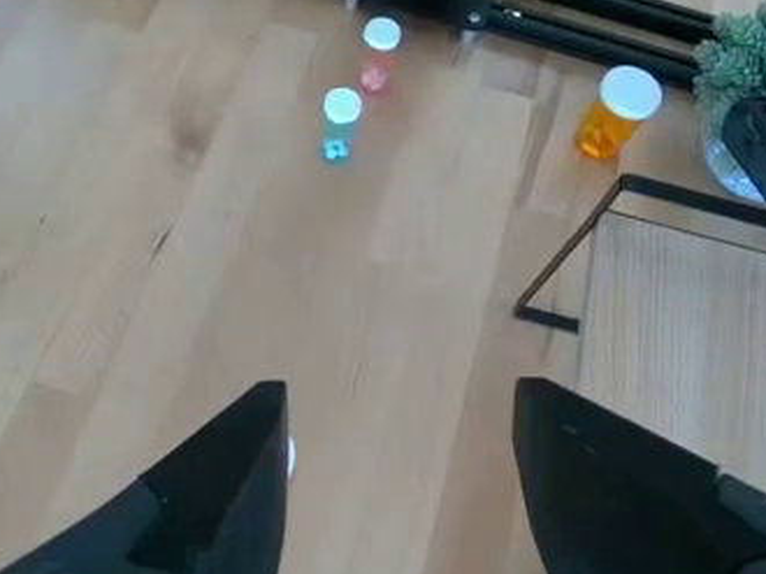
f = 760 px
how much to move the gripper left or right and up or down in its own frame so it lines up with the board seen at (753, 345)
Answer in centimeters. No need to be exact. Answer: Move 21 cm to the right and 10 cm down.
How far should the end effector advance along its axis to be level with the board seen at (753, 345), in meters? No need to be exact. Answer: About 0.26 m.
